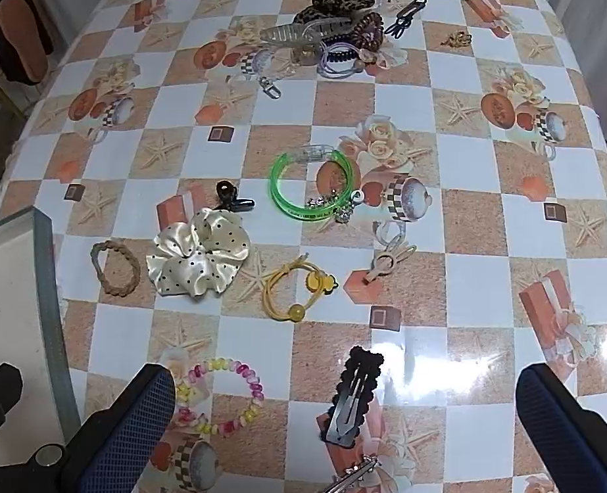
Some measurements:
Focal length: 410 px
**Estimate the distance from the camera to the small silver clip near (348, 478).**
281 mm.

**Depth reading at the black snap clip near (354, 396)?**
304 mm.

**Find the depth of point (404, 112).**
406 mm.

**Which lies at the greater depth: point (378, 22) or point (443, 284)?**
Point (378, 22).

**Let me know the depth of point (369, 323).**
330 mm.

